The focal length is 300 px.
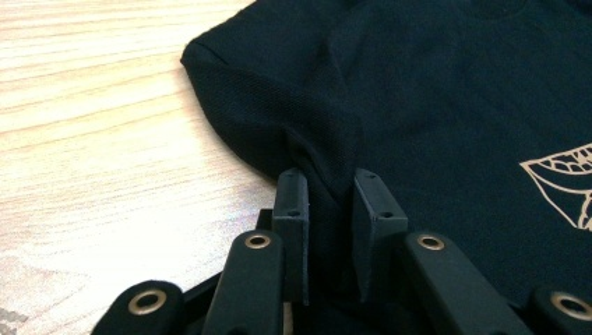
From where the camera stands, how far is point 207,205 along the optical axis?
11.1 cm

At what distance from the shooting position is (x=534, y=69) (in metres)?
0.186

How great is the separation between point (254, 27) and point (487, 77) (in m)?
0.136

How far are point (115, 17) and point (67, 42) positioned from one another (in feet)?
0.093

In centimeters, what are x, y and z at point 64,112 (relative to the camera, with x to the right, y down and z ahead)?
(-9.5, -2.3, 12.4)

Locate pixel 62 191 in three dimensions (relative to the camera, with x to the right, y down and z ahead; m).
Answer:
(-0.083, 0.008, 0.106)

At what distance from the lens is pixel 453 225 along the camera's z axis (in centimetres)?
9.8

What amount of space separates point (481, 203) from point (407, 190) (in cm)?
2.8

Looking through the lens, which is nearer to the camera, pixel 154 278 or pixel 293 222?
pixel 293 222

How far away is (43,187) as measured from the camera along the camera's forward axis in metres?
0.106

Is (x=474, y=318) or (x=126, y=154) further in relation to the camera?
(x=126, y=154)

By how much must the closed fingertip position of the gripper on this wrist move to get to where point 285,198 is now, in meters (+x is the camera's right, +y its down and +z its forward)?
(-0.012, 0.001, -0.034)

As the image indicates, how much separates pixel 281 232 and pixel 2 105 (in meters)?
0.132

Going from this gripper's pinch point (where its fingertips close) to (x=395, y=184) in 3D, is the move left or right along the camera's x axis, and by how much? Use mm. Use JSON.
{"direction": "right", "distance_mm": 25}

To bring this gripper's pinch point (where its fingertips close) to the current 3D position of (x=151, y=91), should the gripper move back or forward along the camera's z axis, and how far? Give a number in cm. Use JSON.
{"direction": "forward", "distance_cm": 2.3}

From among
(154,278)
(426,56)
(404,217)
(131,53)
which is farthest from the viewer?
(426,56)

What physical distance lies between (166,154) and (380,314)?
0.095m

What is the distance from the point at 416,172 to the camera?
11.3 cm

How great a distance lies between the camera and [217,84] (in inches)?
4.33

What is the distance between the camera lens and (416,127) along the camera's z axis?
0.436 feet

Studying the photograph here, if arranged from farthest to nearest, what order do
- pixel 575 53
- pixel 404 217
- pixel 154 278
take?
pixel 575 53
pixel 154 278
pixel 404 217

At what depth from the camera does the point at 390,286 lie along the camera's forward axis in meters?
0.074

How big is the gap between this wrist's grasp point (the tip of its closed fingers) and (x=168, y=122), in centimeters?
7.1

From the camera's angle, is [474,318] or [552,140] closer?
[474,318]

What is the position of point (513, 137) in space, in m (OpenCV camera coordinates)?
(0.103, -0.014, 0.143)

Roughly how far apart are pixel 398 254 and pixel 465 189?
5.9 cm

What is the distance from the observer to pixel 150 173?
11.5 centimetres
